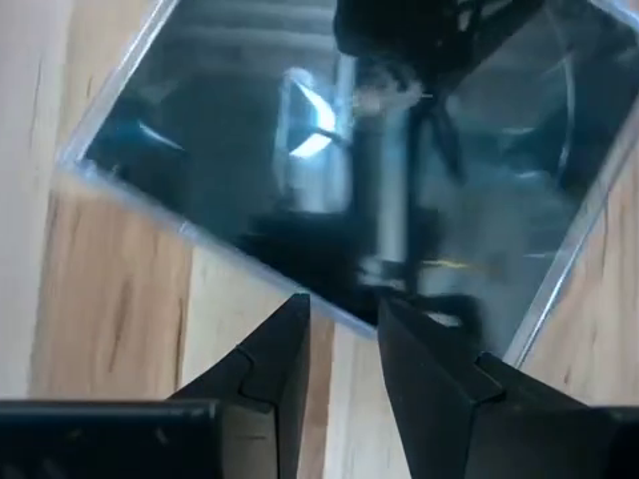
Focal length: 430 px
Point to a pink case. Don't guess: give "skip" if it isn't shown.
skip
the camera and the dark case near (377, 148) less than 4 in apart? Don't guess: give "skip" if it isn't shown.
no
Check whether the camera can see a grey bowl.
no
